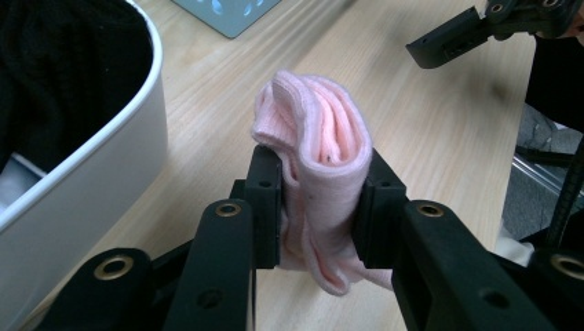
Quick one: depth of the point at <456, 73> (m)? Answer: Roughly 0.27 m from the viewpoint.
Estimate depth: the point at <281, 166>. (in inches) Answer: Roughly 4 in.
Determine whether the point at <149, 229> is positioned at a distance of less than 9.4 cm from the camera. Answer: no
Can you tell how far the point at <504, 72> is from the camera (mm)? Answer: 289 mm or so.
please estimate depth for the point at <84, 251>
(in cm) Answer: Roughly 13 cm.
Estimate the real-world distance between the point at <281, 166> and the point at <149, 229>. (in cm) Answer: Roughly 10 cm in a straight line.
